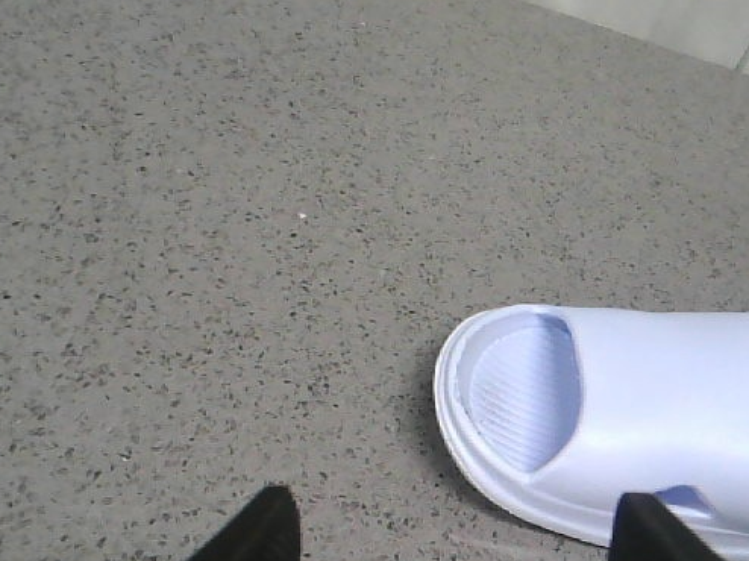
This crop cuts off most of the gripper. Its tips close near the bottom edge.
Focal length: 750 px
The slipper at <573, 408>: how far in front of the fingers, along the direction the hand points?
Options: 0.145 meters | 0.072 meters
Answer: 0.145 meters
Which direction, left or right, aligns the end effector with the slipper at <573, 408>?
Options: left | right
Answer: right
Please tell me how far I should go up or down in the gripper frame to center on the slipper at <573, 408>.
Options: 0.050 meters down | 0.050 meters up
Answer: 0.050 meters down
